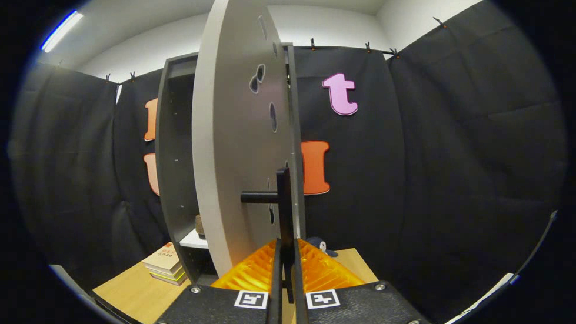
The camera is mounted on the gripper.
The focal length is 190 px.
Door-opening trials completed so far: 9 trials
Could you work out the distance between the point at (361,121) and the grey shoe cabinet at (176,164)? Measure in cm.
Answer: ~82.7 cm
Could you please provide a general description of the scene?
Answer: A fisheye view shows a gripper with orange fingers in front of a grey cabinet whose door stands open. Black fabric hangs around the area, with colourful letter-shaped decorations fixed to it. A stack of books rests on a light wooden surface to the left.
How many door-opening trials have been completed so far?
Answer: So far, 9 trials have been completed.
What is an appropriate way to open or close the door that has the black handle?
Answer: Grip the handle and swing gently.
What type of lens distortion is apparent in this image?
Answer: Strong fisheye distortion.
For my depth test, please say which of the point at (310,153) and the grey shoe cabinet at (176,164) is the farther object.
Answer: The point at (310,153)
